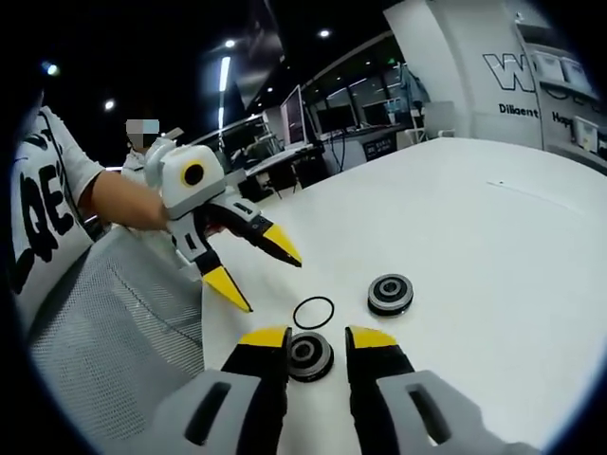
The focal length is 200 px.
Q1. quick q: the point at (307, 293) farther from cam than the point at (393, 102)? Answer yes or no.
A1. no

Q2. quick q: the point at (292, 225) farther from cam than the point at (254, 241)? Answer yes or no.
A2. yes

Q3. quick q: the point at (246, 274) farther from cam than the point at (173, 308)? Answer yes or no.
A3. yes

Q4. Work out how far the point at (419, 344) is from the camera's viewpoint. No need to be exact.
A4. 128 mm

